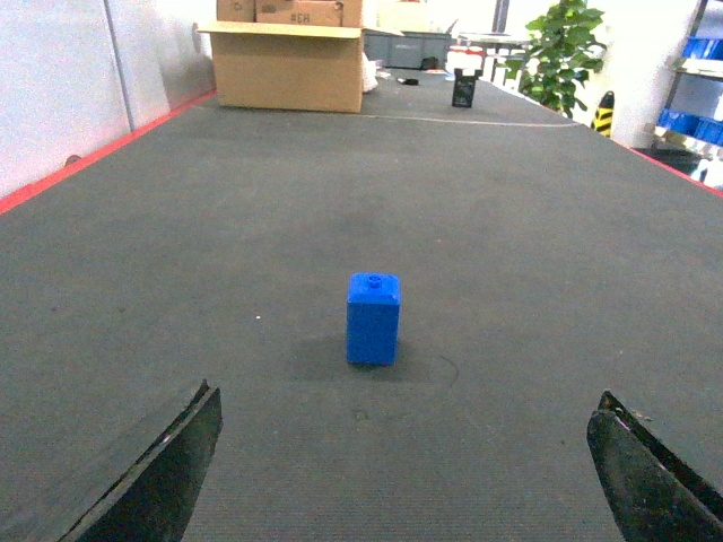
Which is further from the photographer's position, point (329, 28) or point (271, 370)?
point (329, 28)

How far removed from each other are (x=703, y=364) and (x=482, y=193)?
0.495m

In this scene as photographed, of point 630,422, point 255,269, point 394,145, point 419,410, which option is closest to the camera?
point 630,422

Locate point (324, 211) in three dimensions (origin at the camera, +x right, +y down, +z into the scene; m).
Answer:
(-0.076, -0.113, 0.734)

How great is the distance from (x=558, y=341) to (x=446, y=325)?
11.3 centimetres

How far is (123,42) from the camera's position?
107.9cm

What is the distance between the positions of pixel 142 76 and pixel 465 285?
1.089 metres

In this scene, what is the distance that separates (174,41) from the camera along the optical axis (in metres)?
1.387

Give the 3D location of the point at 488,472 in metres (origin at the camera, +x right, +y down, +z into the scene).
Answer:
(0.083, 0.137, 0.325)

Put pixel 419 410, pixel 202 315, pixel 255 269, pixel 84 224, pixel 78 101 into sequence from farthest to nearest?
1. pixel 78 101
2. pixel 84 224
3. pixel 255 269
4. pixel 202 315
5. pixel 419 410

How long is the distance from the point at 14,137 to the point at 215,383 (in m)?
0.675

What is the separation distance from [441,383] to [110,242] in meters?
0.480

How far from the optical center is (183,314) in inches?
18.54

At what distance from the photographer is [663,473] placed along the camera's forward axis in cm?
7.8

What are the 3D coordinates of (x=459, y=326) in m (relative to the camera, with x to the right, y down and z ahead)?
(0.090, 0.047, 0.474)

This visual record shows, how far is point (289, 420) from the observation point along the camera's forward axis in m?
0.357

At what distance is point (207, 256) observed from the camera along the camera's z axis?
582mm

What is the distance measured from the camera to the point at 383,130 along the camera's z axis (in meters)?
1.273

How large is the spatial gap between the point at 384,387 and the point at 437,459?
0.080m

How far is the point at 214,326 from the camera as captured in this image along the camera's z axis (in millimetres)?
456

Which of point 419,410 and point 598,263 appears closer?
point 419,410

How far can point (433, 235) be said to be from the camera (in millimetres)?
674

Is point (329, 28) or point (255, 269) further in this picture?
point (329, 28)
